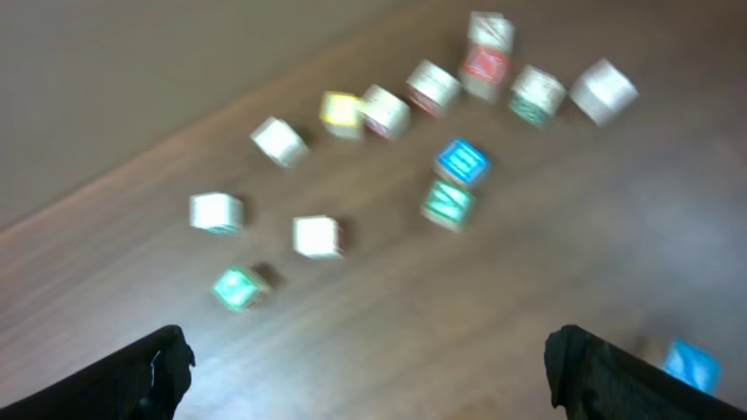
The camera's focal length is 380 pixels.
The blue-faced wooden cube at (462, 163) measures 1.6 inches across.
In the real scene, the blue-faced wooden cube at (462, 163) and the pale wooden red-bordered cube at (385, 109) are separated by 3.5 inches, point to point.
A gripper closing on the pale wooden red-bordered cube at (385, 109) needs an opening of about 2.0 inches.
